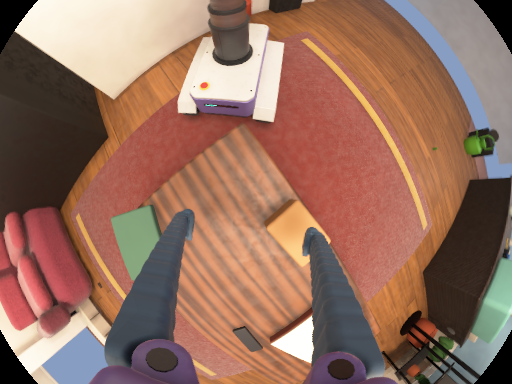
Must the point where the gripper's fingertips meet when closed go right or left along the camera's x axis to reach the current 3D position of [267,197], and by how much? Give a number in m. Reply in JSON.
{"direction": "right", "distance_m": 0.042}

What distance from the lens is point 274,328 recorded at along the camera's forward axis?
0.463 meters

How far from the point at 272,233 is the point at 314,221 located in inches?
3.98

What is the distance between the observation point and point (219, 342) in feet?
1.501

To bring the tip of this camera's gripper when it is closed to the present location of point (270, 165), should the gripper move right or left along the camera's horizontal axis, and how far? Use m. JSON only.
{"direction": "right", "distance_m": 0.050}

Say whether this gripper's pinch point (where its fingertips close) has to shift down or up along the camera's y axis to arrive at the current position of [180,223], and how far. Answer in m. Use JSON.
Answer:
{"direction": "up", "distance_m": 0.030}

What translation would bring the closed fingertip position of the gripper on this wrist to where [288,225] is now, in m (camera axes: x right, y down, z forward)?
(0.084, 0.005, 0.087)

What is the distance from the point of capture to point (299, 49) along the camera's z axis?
900 millimetres

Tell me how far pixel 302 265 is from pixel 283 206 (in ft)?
0.505

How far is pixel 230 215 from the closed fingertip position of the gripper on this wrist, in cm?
17.3

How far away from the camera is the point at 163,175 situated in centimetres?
87.8

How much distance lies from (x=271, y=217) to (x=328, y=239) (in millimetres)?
151

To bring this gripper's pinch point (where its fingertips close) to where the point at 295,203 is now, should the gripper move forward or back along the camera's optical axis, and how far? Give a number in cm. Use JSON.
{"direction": "forward", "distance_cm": 8.9}

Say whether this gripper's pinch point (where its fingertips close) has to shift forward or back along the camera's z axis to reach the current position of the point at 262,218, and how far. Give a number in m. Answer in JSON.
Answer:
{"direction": "forward", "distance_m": 0.166}

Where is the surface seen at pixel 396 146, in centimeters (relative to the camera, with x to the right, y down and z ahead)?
(98.6, -31.9, 92.3)

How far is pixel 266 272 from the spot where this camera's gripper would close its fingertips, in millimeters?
234

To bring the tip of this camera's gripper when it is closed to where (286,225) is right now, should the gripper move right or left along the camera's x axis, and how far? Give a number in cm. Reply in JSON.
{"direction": "right", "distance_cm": 8.0}

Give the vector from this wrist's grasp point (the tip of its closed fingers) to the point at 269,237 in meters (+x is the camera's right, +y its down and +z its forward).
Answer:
(0.048, 0.053, 0.167)

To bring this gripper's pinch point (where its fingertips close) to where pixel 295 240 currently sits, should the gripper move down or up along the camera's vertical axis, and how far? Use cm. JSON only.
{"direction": "down", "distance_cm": 4.1}

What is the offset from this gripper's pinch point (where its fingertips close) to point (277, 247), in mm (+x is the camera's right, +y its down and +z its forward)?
(71, 83, 167)
